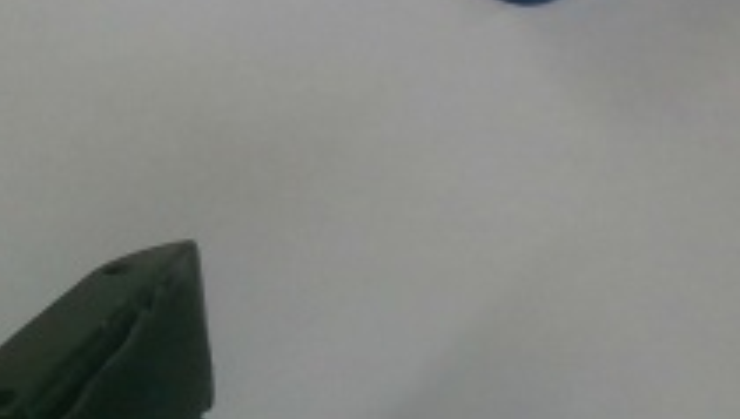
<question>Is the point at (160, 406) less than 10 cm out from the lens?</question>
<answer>yes</answer>
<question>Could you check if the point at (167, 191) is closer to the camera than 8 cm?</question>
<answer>no</answer>
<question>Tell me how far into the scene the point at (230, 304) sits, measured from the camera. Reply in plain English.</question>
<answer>Estimated at 17.2 cm.</answer>
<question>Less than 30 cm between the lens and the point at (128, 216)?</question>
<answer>yes</answer>
